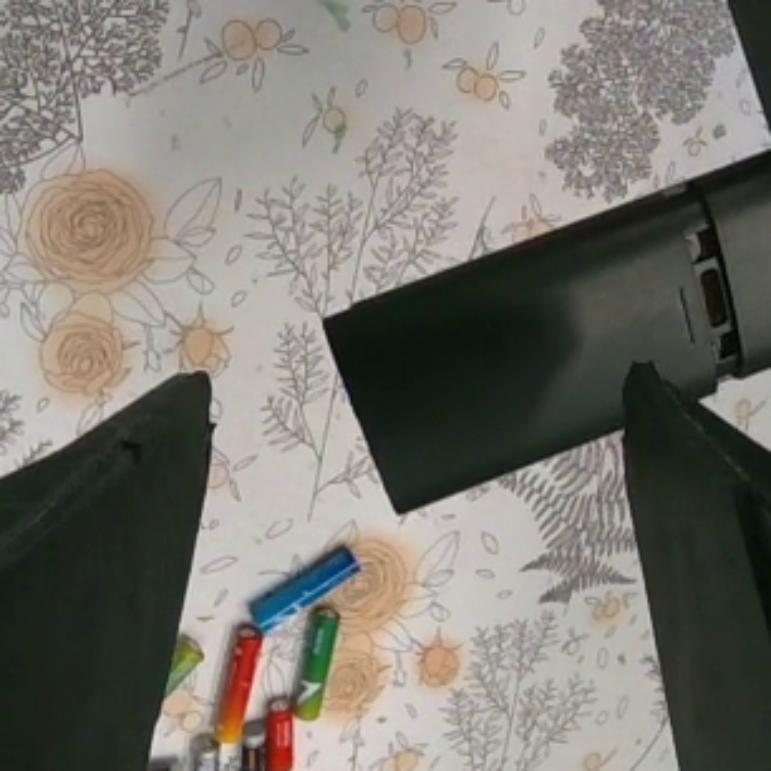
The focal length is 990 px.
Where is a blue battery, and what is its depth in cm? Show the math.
Position in the image: (303, 590)
Endpoints: (253, 621), (354, 559)
Size in the image = √((354 - 253)² + (621 - 559)²) = 119 px
Actual size ≈ 4.2 cm
Depth = focal length × actual size / size in the image = 990 × 4.2 / 119 = 34.9 cm
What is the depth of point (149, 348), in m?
0.33
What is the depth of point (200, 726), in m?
0.37
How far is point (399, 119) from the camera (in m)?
0.35
